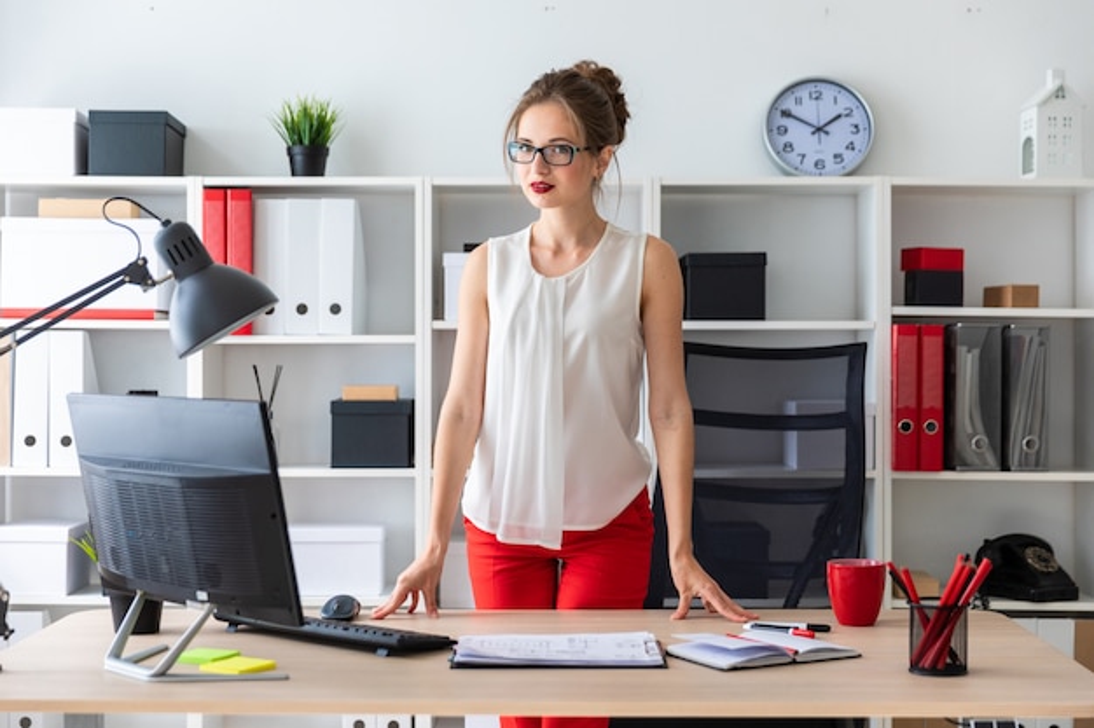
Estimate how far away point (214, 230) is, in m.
3.45
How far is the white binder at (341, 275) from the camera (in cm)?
345.9
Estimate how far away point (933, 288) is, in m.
3.50
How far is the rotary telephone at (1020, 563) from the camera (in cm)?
348.6
